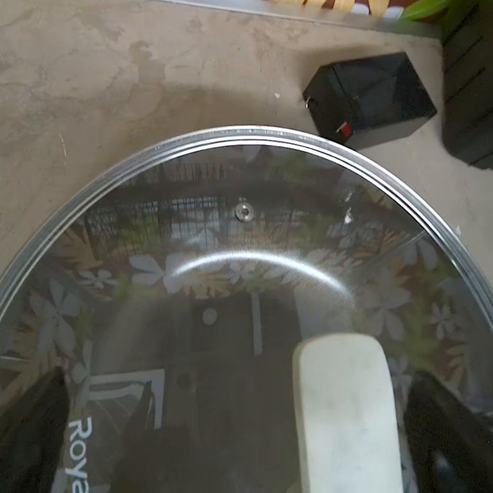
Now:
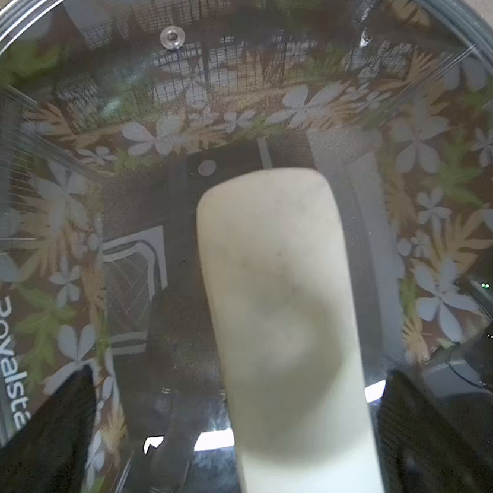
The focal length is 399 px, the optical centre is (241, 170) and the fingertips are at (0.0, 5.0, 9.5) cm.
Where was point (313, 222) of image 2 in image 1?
[375, 379]
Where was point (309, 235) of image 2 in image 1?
[373, 388]
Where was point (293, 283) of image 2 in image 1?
[362, 426]
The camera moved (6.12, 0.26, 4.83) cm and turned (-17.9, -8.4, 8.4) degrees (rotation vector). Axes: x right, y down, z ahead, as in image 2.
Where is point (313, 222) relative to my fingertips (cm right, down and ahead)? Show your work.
Match in image 1: (375, 379)
Lens distortion: small
Corrected for the turn = (375, 379) rotated by (17.9, 8.4, -8.4) degrees = (447, 222)
Shift in x = 447 − 313 = 134 px
Pixels from centre = 447 − 241 = 206 px
Depth = (focal length × move right − pixels from centre × move ahead) / shift = (399 × 6.12 − 206 × 4.83) / 134 = (2441.88 − 994.98) / 134 = 1446.9 / 134 = 10.8 cm
Right of the camera = (x − centre x) × depth / focal length = (313 − 241) × 10.8 / 399 = 1.9 cm
Down from the camera = (y − centre y) × depth / focal length = (222 − 170) × 10.8 / 399 = 1.4 cm
From the fingertips = (right, down, depth) − fingertips = (1.9, 1.4, 10.8) − (0.0, 5.0, 9.5) = (1.9, -3.6, 1.3) cm
Would the fingertips close on that exact spot? no
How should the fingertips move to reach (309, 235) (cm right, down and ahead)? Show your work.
Match in image 1: (373, 388)
Lens distortion: small
Corrected for the turn = (373, 388) rotated by (17.9, 8.4, -8.4) degrees = (445, 230)
Shift in x = 445 − 309 = 136 px
Pixels from centre = 445 − 241 = 204 px
Depth = (focal length × move right − pixels from centre × move ahead) / shift = (399 × 6.12 − 204 × 4.83) / 136 = (2441.88 − 985.32) / 136 = 1456.56 / 136 = 10.7 cm
Right of the camera = (x − centre x) × depth / focal length = (309 − 241) × 10.7 / 399 = 1.8 cm
Down from the camera = (y − centre y) × depth / focal length = (235 − 170) × 10.7 / 399 = 1.7 cm
From the fingertips = (right, down, depth) − fingertips = (1.8, 1.7, 10.7) − (0.0, 5.0, 9.5) = (1.8, -3.3, 1.2) cm
Would the fingertips close on that exact spot? no
